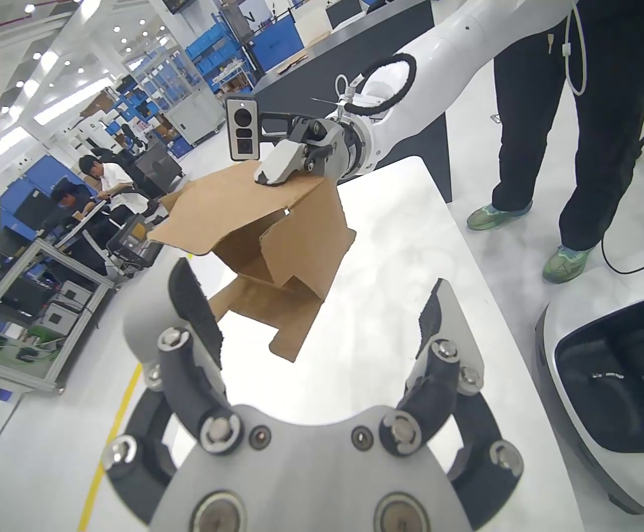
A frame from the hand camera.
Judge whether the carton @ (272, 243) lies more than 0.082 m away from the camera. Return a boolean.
True

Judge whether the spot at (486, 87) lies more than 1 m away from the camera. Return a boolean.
True

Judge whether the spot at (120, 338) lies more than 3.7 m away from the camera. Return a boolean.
False

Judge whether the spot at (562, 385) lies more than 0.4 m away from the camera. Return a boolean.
True

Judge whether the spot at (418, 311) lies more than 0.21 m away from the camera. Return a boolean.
True

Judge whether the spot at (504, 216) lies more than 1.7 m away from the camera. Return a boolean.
False

